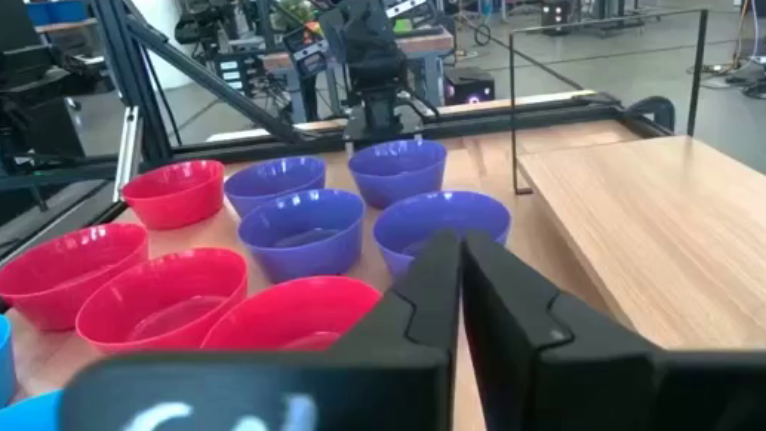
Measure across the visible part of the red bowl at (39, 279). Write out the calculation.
True span ≈ 13.5 cm
Edges: (21, 312), (117, 224)
Apparent span = √((117 - 21)² + (312 - 224)²) = 130 px
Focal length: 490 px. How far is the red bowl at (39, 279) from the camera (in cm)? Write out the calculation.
Depth = focal length · true span / apparent span = 490 · 13.5 / 130 = 50.9 cm
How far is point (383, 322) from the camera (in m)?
0.064
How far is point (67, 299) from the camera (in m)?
0.464
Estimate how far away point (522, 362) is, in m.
0.067
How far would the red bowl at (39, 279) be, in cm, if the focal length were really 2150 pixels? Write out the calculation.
Depth = focal length · true span / apparent span = 2150 · 13.5 / 130 = 223.3 cm
